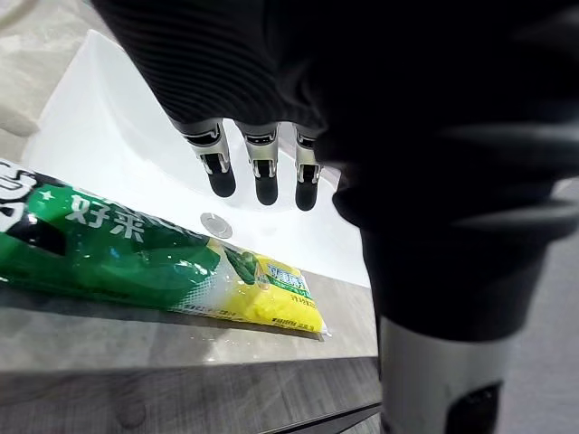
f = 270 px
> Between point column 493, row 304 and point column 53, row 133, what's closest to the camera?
It looks like point column 493, row 304 is nearer.
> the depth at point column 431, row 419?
I'd estimate 6.1 cm.
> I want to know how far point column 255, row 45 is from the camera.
The camera is 5.7 cm from point column 255, row 45.
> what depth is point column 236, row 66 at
Looks like 6.3 cm.
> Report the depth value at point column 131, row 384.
The camera is 10.4 cm from point column 131, row 384.
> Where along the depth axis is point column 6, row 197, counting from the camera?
I'd estimate 7.8 cm.
